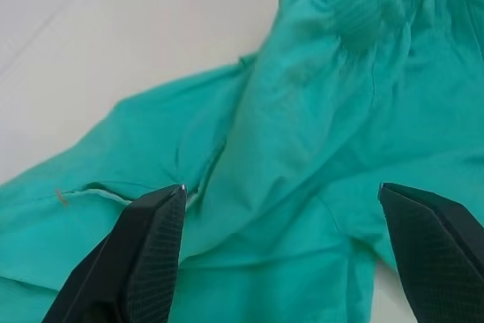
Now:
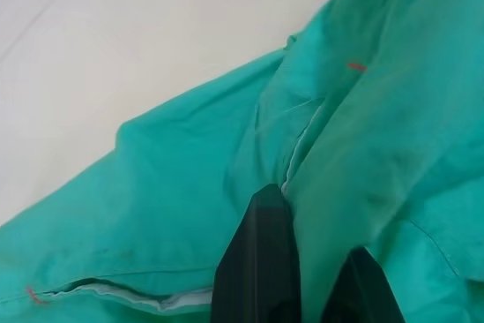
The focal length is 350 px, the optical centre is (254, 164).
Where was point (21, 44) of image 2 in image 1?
[28, 33]
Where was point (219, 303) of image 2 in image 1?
on the gripper
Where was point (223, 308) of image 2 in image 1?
on the gripper
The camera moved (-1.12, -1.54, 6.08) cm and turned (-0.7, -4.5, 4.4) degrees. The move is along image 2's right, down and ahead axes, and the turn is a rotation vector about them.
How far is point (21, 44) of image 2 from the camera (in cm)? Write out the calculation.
Same point in image 1: (28, 33)
Lens distortion: small
Without the rotation = (28, 33) rotated by (0.7, 4.5, -4.4) degrees = (55, 50)
Shift in x = 55 - 21 = 34 px
Pixels from centre = 55 - 254 = -199 px
Depth = (focal length * move right - pixels from centre * move ahead) / shift = (350 * (-1.12) - (-199) * 6.08) / 34 = (-392 - (-1209.92)) / 34 = 817.92 / 34 = 24.1 cm
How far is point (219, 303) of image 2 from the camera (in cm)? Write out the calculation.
Same point in image 1: it moves with the camera, so can't triangulate
Depth ~ 6.0 cm
